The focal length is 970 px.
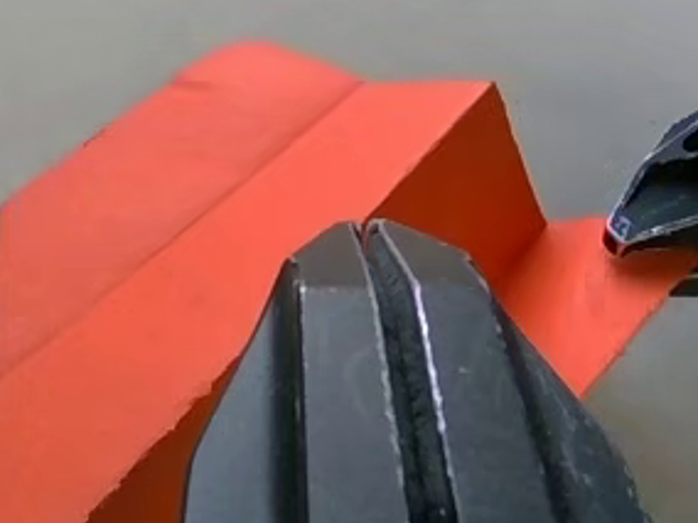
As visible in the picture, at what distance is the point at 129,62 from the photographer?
0.230 m

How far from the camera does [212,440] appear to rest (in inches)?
2.66

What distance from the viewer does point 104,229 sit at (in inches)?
6.93

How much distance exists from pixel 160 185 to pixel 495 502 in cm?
13.1

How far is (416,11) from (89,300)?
154 mm

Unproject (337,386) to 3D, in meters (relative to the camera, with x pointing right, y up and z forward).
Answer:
(-0.001, -0.009, 0.067)

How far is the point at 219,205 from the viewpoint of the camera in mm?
170

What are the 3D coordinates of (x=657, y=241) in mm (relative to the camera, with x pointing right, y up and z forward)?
(56, 4, 181)

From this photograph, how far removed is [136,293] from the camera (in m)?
0.156

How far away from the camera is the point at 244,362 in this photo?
2.86 inches

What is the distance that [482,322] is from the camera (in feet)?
0.241

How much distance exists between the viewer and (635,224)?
18.3 centimetres

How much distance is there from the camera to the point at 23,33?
22.6cm

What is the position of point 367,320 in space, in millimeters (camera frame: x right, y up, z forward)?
(1, -4, 73)

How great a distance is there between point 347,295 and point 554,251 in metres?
0.124
